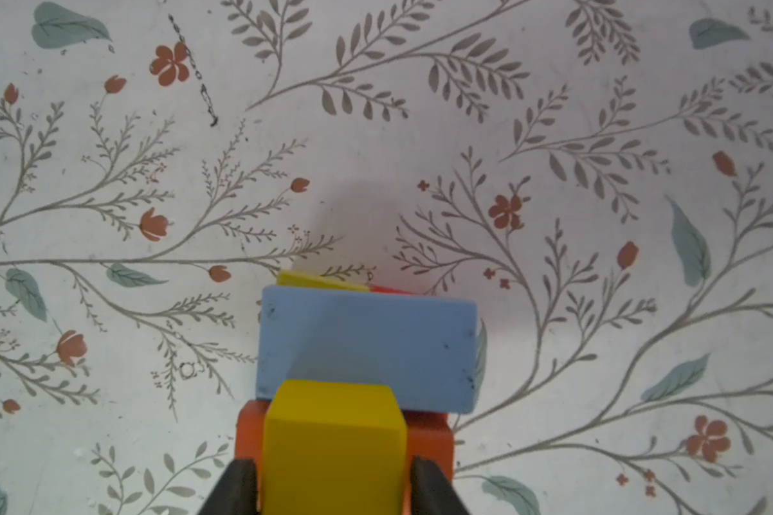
jaws right of the orange block near [429, 435]?
(A) Yes (B) No
Answer: (B) No
how far and which way, in camera directions (left/right, up/down, forward/back), is the yellow block near [335, 427] from the orange block near [429, 435]?
(A) right 1.0 inches; up 0.6 inches; back 1.2 inches (B) left 1.0 inches; up 0.6 inches; back 1.2 inches
Answer: (B) left 1.0 inches; up 0.6 inches; back 1.2 inches
